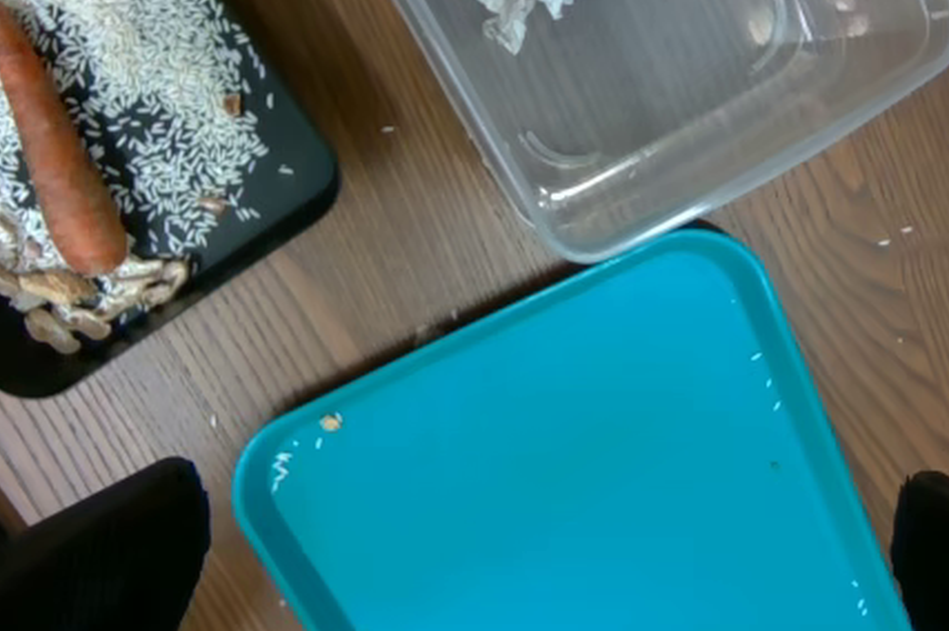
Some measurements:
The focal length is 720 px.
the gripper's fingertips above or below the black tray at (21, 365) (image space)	below
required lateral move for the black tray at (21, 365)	left
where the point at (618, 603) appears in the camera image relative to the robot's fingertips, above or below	below
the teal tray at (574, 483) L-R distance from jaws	1.1 centimetres right
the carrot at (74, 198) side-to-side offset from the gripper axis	20.9 centimetres left
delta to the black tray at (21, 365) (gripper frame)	25.1 centimetres left, then 12.7 centimetres down, then 20.5 centimetres forward
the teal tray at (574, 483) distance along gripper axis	23.0 centimetres
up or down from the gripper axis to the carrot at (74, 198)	down
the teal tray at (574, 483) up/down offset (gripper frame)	22.3 centimetres down
